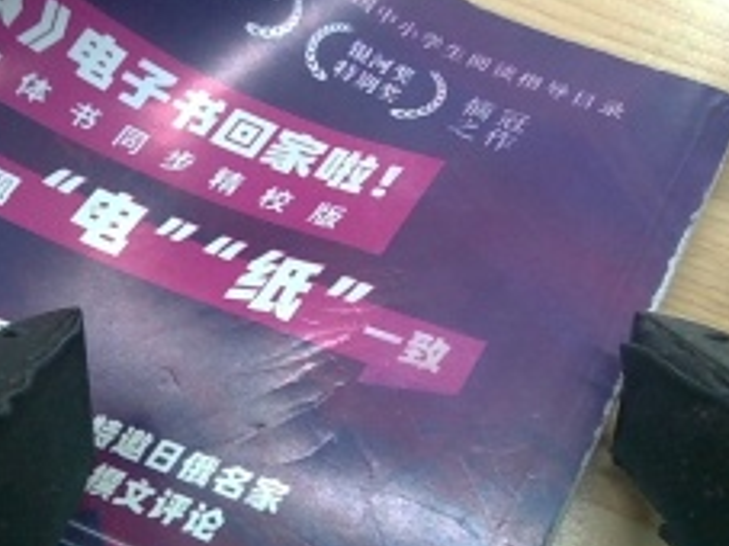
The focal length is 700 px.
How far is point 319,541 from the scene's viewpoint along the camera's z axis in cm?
9.0

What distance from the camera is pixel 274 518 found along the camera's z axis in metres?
0.091

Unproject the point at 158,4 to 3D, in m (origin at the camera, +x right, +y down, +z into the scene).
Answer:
(-0.040, -0.052, 0.135)

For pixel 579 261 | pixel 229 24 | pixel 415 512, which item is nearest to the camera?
pixel 415 512

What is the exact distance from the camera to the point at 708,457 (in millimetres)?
75

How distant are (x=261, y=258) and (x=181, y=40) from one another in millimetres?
52

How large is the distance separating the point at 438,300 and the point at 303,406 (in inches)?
1.07

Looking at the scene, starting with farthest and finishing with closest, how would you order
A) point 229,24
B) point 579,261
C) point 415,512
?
point 229,24
point 579,261
point 415,512

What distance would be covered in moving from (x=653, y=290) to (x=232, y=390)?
0.066m

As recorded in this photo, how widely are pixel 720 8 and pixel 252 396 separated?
0.441ft

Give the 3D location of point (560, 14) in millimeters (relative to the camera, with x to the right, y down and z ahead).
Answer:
(42, -57, 162)

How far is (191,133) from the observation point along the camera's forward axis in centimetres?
13.0

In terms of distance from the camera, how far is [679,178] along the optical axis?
125 mm

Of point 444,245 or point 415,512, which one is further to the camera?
point 444,245

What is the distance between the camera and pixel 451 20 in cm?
14.7

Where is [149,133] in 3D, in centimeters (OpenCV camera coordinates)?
(-4.1, -2.6, 12.9)

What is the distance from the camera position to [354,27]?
14.6cm

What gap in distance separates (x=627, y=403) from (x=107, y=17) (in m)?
0.113

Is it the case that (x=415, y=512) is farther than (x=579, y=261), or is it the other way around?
(x=579, y=261)

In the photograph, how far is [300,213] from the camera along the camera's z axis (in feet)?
0.392

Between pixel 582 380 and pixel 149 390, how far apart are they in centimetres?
6.4

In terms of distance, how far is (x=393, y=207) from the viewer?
0.395 ft
